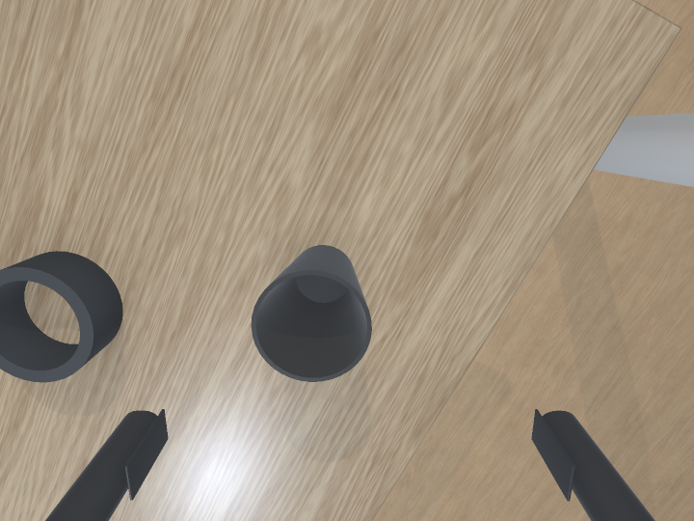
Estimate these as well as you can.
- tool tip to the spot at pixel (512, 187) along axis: 26.4 centimetres
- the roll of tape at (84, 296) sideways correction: left 20.6 centimetres
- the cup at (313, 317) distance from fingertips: 24.5 centimetres
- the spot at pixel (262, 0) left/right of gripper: left
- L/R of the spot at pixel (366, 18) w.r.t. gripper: right
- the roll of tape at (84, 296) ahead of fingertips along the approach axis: 22.5 centimetres
